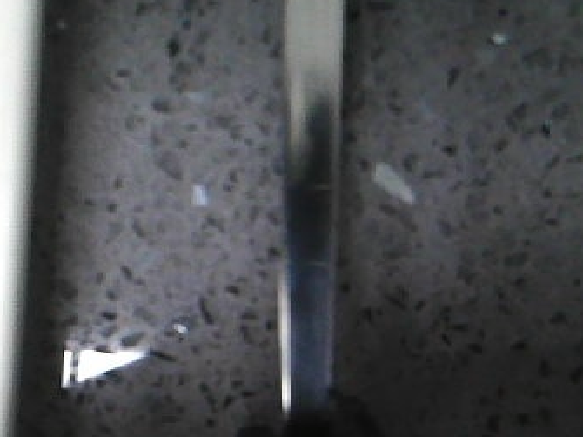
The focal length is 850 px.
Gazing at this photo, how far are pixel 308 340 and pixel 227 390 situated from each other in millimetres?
14

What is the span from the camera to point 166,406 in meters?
0.125

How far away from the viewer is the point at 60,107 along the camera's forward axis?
0.123 meters

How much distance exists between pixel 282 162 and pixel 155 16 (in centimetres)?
2.7

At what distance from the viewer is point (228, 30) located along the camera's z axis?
0.123 m

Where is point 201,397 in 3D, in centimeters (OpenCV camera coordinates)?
(-1.3, 2.6, 12.5)

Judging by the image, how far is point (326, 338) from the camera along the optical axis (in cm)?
12.4

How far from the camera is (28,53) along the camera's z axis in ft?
0.377

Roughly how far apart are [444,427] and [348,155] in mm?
43

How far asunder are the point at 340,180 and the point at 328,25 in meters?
0.022

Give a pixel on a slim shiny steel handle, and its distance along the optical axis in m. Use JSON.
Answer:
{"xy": [312, 169], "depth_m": 0.123}

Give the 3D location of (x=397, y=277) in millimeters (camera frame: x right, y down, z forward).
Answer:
(16, 9, 125)

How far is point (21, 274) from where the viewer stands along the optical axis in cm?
12.1

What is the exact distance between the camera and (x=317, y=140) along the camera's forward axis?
0.403ft

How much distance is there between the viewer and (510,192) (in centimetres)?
12.5
